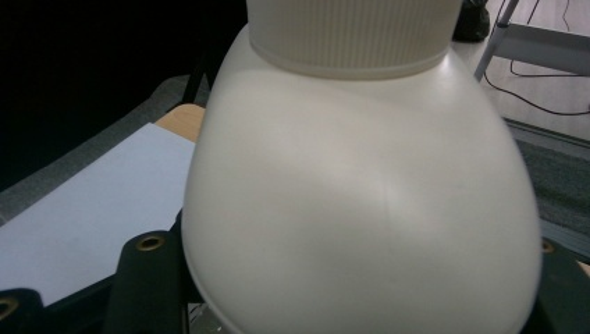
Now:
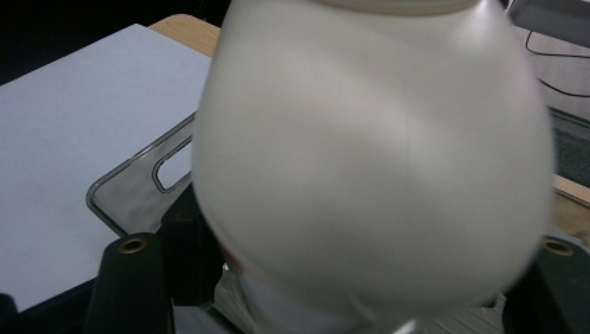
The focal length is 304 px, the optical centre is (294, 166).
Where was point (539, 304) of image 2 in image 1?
on the gripper
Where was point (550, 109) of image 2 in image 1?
[540, 131]
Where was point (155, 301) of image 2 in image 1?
on the gripper
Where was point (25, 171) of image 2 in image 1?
[67, 281]
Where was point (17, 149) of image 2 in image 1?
[59, 259]
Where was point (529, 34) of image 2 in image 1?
[511, 61]
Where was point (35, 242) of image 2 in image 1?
out of view
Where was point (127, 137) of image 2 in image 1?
hidden
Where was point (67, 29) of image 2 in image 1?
[80, 98]
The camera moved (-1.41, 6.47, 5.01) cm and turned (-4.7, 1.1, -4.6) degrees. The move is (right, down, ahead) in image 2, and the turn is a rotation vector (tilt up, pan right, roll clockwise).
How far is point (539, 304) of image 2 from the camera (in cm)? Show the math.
In image 1: it moves with the camera, so can't triangulate
Depth by eye: about 5.6 cm
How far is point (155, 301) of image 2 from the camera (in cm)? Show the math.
In image 1: it moves with the camera, so can't triangulate
Depth by eye: about 5.3 cm
